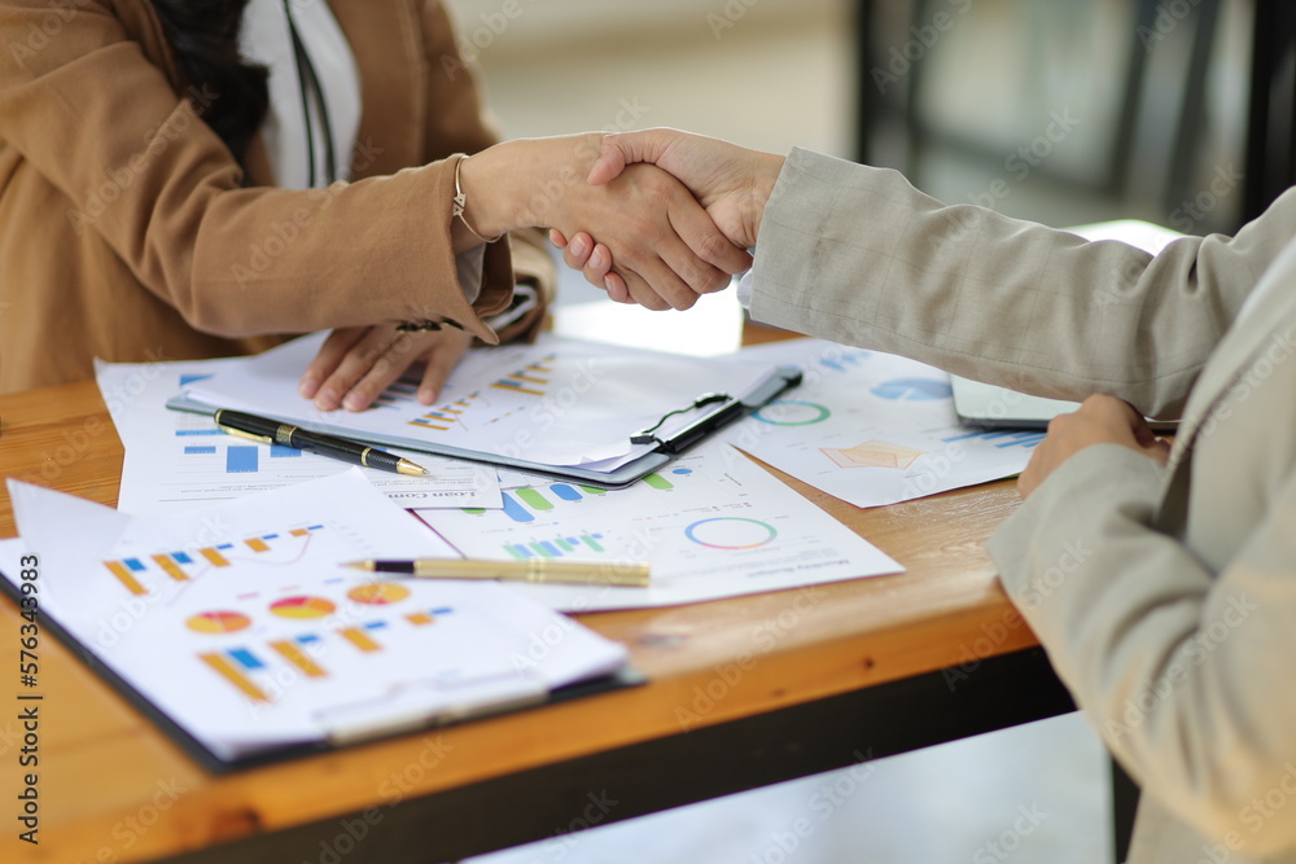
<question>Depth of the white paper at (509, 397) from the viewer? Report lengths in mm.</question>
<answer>983 mm</answer>
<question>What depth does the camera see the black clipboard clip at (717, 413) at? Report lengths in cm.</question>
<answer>93.2 cm</answer>
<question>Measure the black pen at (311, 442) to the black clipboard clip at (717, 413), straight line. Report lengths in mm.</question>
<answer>206 mm</answer>
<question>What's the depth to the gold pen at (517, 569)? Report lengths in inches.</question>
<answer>29.8 in</answer>
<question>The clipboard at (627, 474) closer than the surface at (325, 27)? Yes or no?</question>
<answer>Yes</answer>
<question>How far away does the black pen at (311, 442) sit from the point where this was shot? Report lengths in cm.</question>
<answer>90.1 cm</answer>
